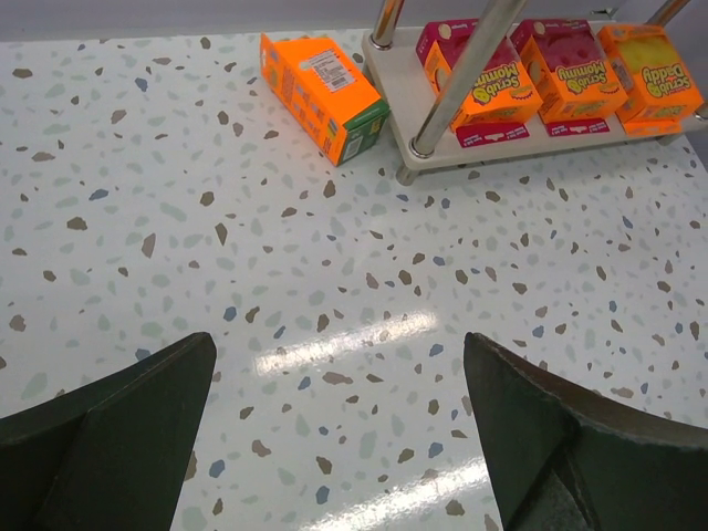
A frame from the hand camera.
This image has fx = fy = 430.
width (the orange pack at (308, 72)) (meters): 0.092
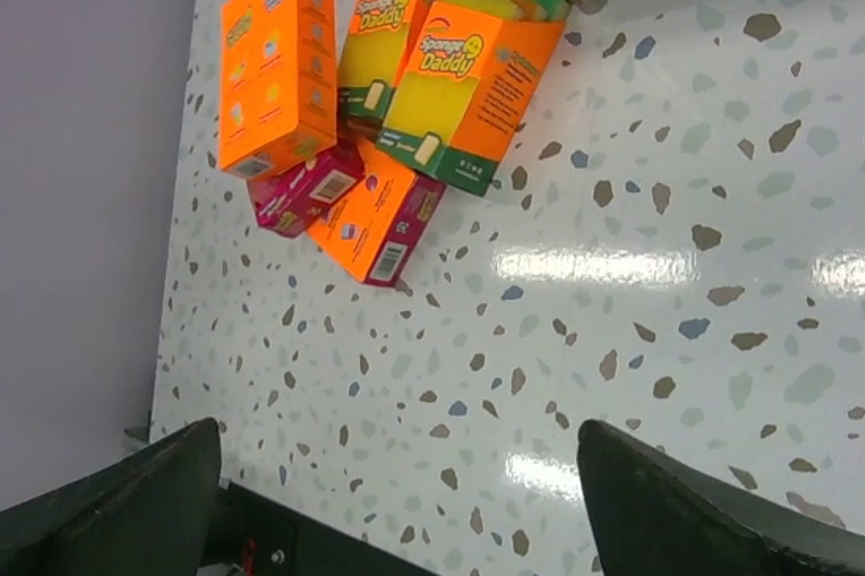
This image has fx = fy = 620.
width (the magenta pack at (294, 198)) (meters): 0.048
